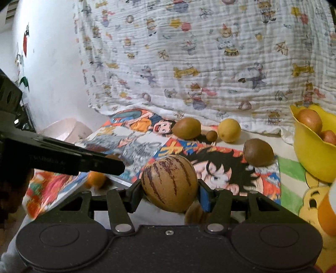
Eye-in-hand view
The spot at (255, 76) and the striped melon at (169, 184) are 34.4 centimetres apart.
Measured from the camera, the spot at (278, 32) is 22.0 centimetres away.
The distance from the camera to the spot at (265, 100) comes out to 33.1 centimetres.
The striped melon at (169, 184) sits 11.5 centimetres from the camera.
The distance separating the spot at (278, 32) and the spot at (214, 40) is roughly 16.5 centimetres.
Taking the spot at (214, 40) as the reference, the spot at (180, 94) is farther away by 12.3 centimetres.
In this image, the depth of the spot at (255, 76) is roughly 31.0 centimetres.
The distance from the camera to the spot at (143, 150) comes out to 37.1 centimetres.
